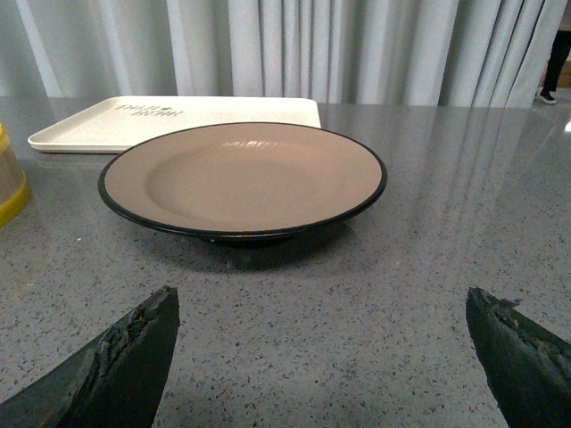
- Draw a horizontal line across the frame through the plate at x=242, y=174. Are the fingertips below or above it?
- The fingertips appear below the plate at x=242, y=174 in the frame.
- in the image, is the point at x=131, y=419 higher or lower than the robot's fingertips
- The point at x=131, y=419 is lower in the image.
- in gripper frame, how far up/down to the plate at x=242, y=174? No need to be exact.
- Move 0.06 m down.
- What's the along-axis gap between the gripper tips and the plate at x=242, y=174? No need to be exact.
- Close to 0.23 m.
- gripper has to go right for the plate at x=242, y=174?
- no
